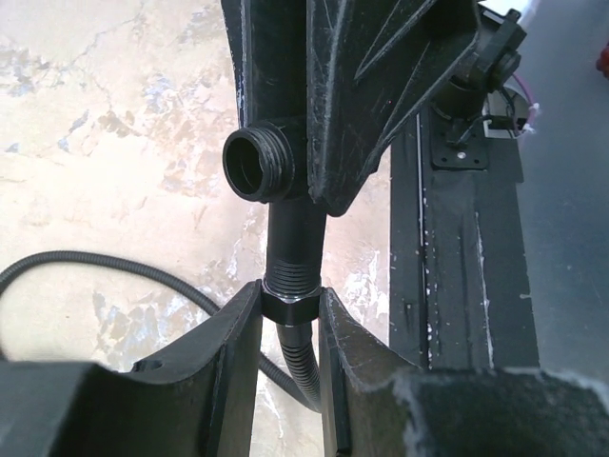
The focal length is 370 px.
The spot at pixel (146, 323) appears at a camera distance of 409mm.
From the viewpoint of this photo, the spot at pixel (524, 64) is 532mm away.
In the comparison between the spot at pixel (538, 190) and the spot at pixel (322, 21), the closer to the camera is the spot at pixel (322, 21).
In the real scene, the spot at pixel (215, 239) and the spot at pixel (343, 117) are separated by 372mm, point to point.
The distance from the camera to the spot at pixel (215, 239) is 447mm.
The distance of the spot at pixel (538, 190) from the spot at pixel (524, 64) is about 212mm.
